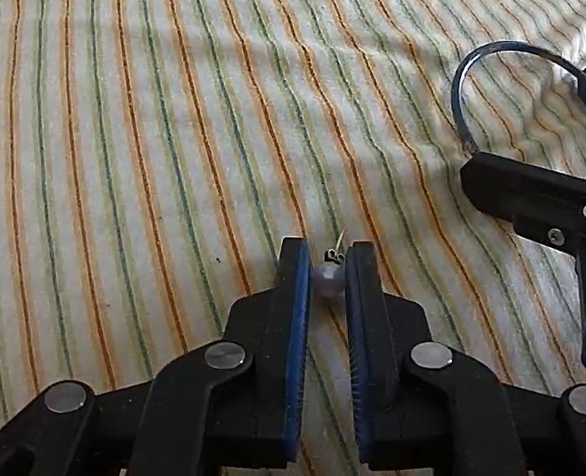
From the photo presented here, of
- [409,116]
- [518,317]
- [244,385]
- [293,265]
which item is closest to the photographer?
[244,385]

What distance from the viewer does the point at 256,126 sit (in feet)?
0.48

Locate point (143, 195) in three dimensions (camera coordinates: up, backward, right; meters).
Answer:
(0.010, -0.133, -0.040)

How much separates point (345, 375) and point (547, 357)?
5.7cm

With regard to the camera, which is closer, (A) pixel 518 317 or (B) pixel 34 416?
(B) pixel 34 416

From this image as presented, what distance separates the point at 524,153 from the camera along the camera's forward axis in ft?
0.50

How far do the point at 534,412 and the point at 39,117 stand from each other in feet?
0.47

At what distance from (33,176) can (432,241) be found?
0.366 feet

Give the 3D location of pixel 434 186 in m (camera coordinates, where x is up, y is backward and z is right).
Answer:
(0.014, -0.145, 0.041)

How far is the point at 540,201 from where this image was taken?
121 mm

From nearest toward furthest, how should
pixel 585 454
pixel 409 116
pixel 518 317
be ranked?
pixel 585 454
pixel 518 317
pixel 409 116

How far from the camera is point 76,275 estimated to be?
122 mm

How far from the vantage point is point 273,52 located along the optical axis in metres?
0.16

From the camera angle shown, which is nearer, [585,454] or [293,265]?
[585,454]

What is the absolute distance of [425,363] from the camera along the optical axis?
82 mm

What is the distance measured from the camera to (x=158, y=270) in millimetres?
126

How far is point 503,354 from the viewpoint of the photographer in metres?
0.13

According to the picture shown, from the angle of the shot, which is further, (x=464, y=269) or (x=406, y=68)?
(x=406, y=68)

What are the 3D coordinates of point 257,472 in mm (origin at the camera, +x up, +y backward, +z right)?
(-55, -110, -9)

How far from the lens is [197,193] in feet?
0.44

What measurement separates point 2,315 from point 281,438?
82 millimetres

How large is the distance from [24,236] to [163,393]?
72mm

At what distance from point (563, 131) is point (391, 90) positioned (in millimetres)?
65
